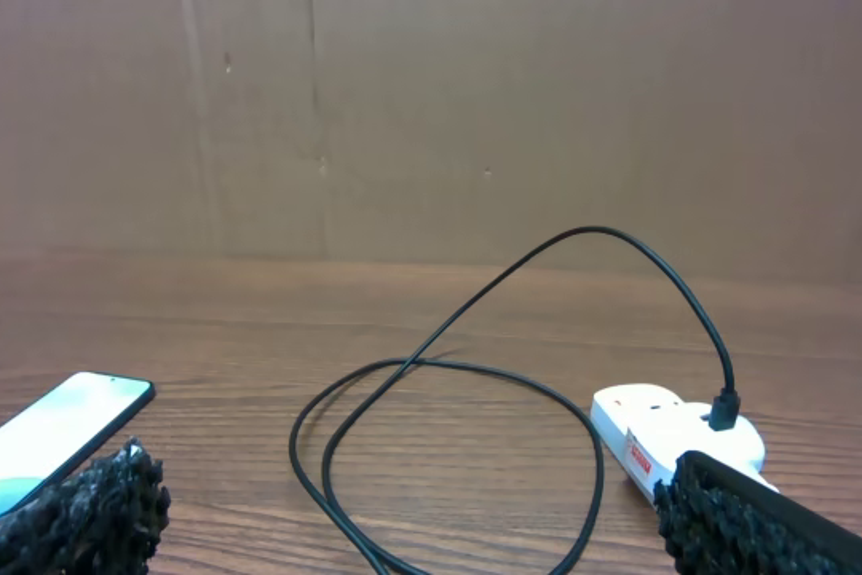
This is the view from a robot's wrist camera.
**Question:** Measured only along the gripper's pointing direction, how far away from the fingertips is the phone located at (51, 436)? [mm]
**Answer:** 203 millimeters.

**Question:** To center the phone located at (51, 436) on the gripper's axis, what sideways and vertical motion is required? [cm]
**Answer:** Left: 25 centimeters, down: 17 centimeters.

